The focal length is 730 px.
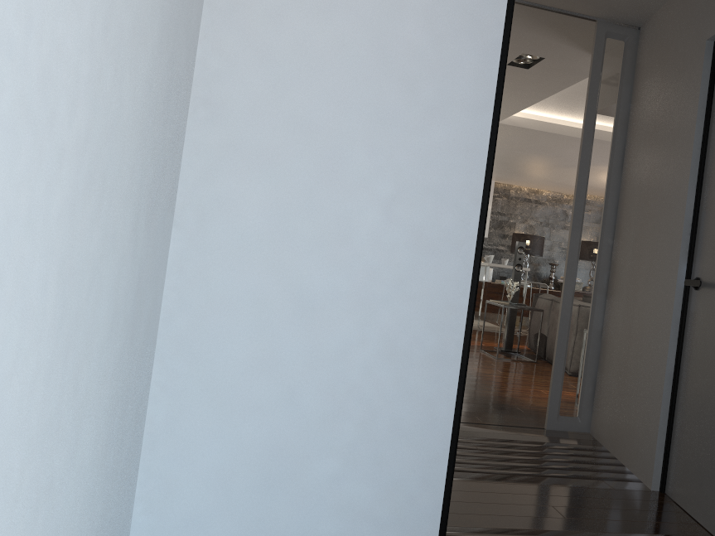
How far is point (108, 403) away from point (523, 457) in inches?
106

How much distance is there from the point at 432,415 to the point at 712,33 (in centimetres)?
234

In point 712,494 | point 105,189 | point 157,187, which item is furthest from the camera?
point 712,494

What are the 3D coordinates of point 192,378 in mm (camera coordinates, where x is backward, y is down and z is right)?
(-1854, 268, -398)

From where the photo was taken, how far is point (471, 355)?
745 centimetres

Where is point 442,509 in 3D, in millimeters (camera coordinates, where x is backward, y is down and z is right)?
(-1974, 653, 231)

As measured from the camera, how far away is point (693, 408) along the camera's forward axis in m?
2.99

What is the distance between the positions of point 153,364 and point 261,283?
0.32 meters

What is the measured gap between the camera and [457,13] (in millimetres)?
1901

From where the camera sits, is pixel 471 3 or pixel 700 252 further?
pixel 700 252

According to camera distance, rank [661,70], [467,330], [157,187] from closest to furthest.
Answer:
[157,187] < [467,330] < [661,70]

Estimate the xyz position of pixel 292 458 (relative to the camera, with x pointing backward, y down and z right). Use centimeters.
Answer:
(-189, 48, -16)

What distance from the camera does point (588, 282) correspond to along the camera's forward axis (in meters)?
4.30

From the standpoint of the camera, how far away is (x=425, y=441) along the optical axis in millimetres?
1932

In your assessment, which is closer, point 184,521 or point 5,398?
point 5,398

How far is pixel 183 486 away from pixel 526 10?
11.6 ft

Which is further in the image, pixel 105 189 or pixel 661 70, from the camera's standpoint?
pixel 661 70

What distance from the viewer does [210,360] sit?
1.86 metres

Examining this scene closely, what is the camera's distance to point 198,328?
1851mm

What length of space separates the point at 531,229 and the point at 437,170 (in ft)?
38.9

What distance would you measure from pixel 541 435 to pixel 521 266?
4309 mm

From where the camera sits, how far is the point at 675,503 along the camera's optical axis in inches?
121

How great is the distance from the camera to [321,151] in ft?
6.14
